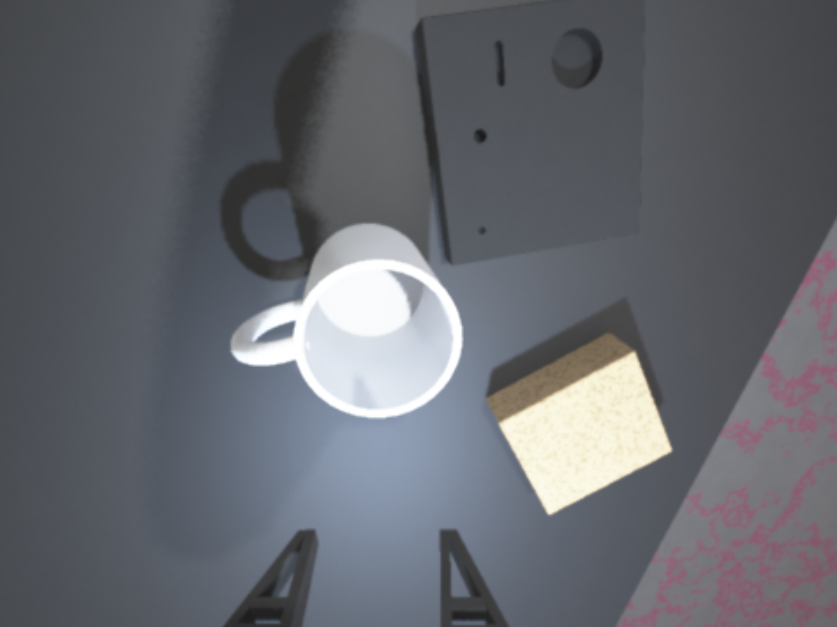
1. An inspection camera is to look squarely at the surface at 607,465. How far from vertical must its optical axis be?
approx. 0 degrees
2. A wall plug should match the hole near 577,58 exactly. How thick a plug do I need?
approx. 2.7cm
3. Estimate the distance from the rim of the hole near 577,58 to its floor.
approx. 1.1cm
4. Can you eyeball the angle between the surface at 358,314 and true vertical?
approx. 90 degrees
